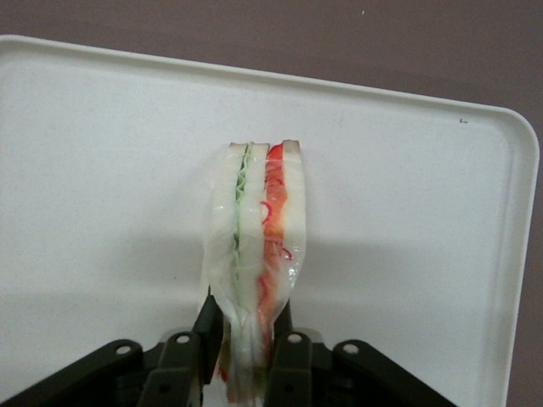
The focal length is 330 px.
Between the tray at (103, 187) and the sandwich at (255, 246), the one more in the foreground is the sandwich.
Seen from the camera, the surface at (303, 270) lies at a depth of 22.6 cm.
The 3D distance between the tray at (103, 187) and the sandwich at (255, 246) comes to 12.1 cm.
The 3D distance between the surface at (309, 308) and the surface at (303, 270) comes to 2.7 cm.
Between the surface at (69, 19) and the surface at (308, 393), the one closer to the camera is the surface at (308, 393).
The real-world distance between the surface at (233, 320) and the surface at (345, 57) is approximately 18.4 cm.
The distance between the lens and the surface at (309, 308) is 22.8 cm.
